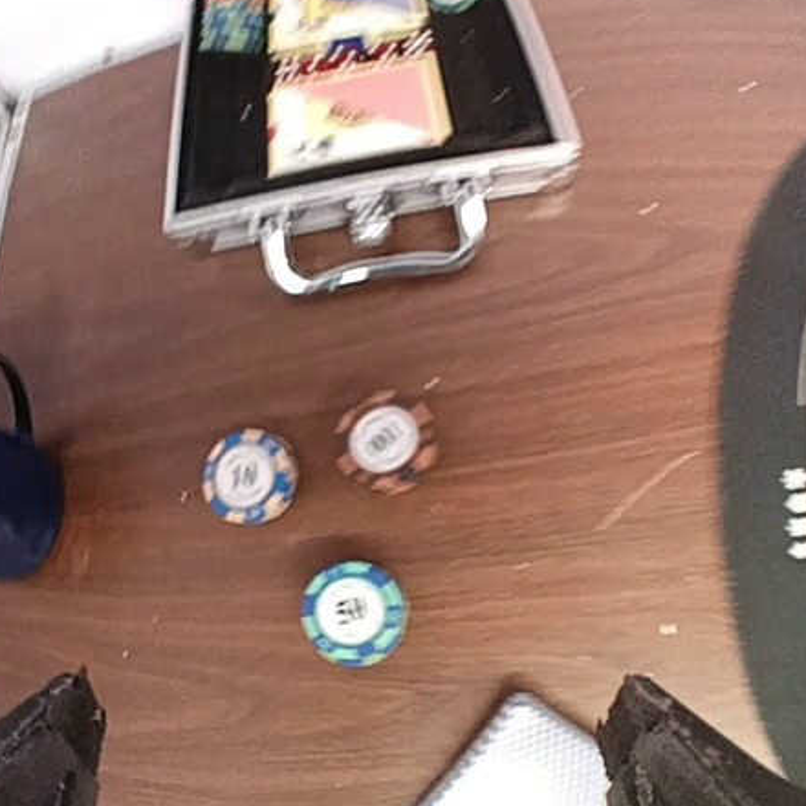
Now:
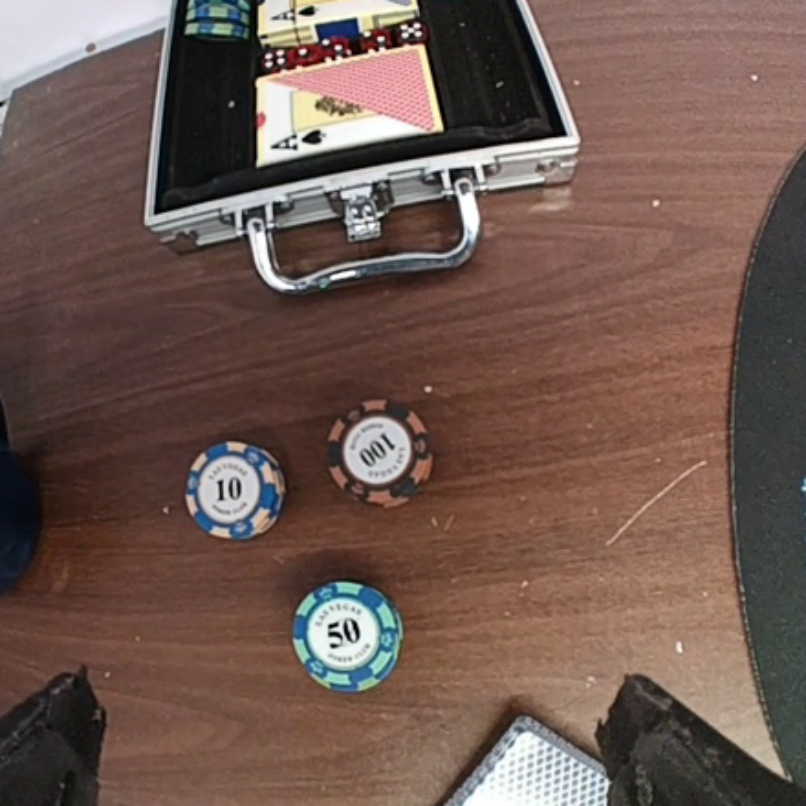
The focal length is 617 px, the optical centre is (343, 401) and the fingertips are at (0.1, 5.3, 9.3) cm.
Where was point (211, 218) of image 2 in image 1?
[226, 226]
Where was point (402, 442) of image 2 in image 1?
[406, 433]
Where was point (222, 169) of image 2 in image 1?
[238, 176]
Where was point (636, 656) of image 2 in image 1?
[628, 636]
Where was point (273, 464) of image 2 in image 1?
[286, 453]
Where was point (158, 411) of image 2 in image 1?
[177, 403]
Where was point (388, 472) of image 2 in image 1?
[393, 461]
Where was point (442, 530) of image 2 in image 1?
[444, 515]
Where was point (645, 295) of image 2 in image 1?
[640, 295]
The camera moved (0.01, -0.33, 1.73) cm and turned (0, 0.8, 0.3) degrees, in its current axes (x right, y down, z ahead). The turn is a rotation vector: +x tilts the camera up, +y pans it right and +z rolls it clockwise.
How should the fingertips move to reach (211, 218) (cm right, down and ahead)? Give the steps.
In image 1: (226, 226)
Lens distortion: small
Corrected for the turn = (226, 226) rotated by (0, -0.8, -0.3) degrees = (216, 226)
Shift in y = 226 - 218 = 8 px, too small to triangulate
Depth by eye ≈ 28.0 cm
Right of the camera ≈ -6.3 cm
Down from the camera ≈ -8.6 cm
From the fingertips = (right, down, depth) - fingertips = (-6.3, -8.6, 28.0) - (0.1, 5.3, 9.3) = (-6.4, -13.9, 18.7) cm
Between the fingers? no
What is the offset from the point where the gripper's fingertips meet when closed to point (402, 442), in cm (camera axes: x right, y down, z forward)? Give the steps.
In image 1: (406, 433)
Lens distortion: too large to triangulate
Depth by eye ≈ 23.7 cm
Right of the camera = (x - centre x) × depth / focal length = (402 - 343) × 23.7 / 617 = 2.3 cm
Down from the camera = (y - centre y) × depth / focal length = (442 - 401) × 23.7 / 617 = 1.6 cm
From the fingertips = (right, down, depth) - fingertips = (2.3, 1.6, 23.7) - (0.1, 5.3, 9.3) = (2.2, -3.7, 14.4) cm
Between the fingers? no
